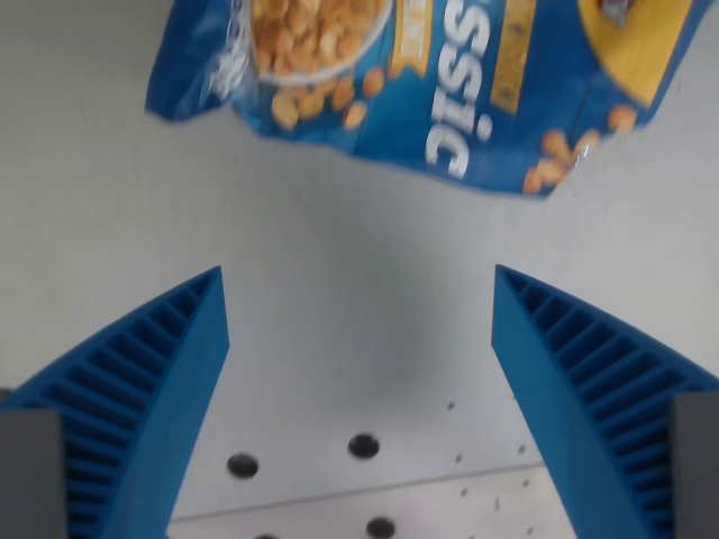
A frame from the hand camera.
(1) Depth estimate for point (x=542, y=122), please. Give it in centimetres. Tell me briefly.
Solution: Maybe 28.3 centimetres.
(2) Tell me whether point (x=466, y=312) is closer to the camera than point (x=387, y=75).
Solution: no
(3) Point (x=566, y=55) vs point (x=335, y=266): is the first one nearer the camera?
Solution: yes
